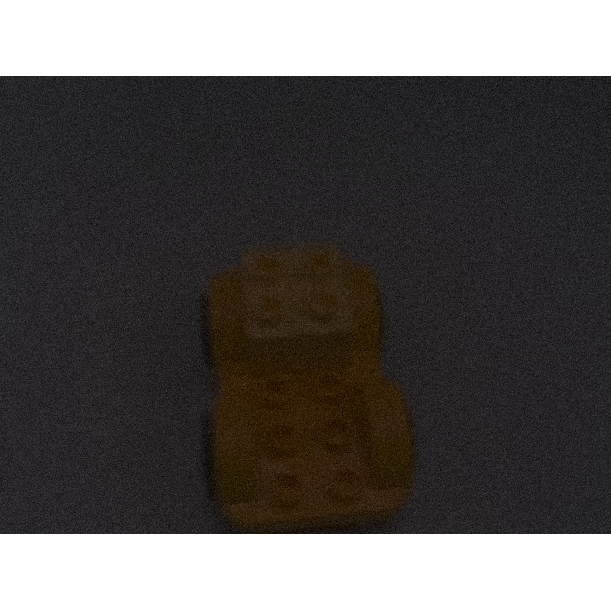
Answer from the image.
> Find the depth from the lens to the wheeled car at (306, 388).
Its depth is about 178 millimetres.
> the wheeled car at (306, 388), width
Probably around 55 millimetres.
